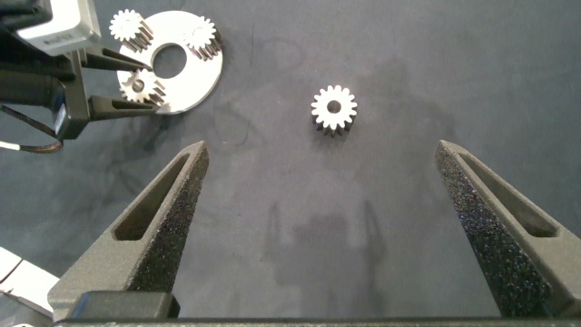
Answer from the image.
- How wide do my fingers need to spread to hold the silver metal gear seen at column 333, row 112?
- 4.7 cm
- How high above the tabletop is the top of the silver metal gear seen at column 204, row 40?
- 3.2 cm
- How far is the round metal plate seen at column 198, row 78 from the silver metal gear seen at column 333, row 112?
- 17.3 cm
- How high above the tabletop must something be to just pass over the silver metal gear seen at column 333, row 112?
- 2.9 cm
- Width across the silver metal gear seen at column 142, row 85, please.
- 4.7 cm
